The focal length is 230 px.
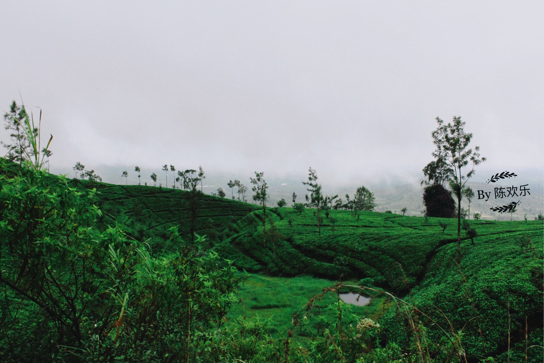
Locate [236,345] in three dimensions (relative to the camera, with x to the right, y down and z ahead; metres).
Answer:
(-0.46, 2.13, 2.97)

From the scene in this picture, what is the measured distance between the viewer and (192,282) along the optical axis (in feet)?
7.45

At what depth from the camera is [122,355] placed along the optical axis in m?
1.93

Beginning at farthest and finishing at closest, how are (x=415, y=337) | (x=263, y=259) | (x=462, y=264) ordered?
(x=263, y=259) → (x=462, y=264) → (x=415, y=337)

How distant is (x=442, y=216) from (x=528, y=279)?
5018 cm

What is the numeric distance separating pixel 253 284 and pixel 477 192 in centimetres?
2082

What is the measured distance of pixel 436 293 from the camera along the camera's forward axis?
12.1 m

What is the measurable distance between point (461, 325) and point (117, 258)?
41.4 feet

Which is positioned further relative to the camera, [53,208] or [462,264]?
[462,264]

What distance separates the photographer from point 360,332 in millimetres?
3512

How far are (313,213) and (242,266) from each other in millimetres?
24974

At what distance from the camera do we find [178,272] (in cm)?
231

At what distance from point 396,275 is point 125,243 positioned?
21380 mm

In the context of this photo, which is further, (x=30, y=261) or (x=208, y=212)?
(x=208, y=212)

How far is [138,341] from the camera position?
2.16 meters

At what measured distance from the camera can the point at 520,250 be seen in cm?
1498

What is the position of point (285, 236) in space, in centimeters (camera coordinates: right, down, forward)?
(211, 823, 3456)

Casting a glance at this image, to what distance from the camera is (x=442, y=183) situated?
57406 mm

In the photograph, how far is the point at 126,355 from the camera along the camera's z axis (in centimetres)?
195

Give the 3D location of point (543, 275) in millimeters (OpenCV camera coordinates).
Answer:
(7396, 2544, 6219)

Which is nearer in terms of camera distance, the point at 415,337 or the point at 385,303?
the point at 415,337

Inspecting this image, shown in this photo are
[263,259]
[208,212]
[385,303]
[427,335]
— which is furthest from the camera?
[208,212]

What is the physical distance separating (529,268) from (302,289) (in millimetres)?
13703
